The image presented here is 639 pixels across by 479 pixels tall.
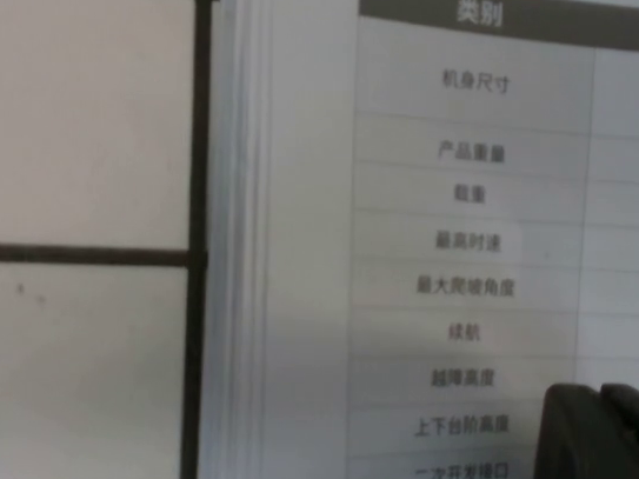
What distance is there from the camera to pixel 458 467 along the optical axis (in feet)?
0.435

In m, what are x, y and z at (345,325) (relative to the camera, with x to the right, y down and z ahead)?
(0.005, 0.016, 0.130)

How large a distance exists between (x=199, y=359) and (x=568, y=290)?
0.238ft

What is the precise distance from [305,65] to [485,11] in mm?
39

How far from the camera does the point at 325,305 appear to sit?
0.130 m

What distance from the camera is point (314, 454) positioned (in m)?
0.127

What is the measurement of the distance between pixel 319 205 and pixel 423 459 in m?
0.051

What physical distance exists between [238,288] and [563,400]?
5.7cm

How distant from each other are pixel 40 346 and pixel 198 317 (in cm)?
2.7

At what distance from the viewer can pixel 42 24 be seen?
12.0cm

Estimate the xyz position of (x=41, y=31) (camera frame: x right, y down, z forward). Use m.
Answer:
(-0.046, -0.035, 0.120)

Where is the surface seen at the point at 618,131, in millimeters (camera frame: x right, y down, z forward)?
(60, -22, 145)

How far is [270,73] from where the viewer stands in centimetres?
13.0

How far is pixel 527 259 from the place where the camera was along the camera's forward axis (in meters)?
0.139

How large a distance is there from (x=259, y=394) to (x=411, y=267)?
0.037 meters

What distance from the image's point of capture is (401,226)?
13.4 centimetres

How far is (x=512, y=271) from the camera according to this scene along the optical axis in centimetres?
13.8

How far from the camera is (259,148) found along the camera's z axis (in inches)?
5.07
